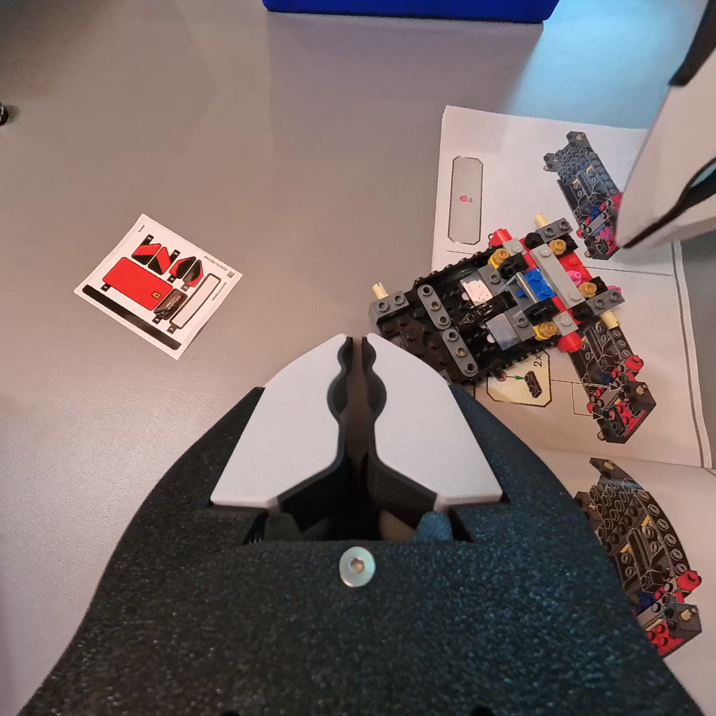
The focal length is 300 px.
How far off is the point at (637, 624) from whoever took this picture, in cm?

approximately 4.6 centimeters

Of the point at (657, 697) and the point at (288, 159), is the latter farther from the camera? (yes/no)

yes

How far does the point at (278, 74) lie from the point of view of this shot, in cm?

approximately 18.6 centimeters

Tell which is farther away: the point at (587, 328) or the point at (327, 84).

the point at (327, 84)

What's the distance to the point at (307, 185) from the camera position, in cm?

approximately 16.9 centimeters

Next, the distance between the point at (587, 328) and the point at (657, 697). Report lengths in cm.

approximately 14.3 centimeters

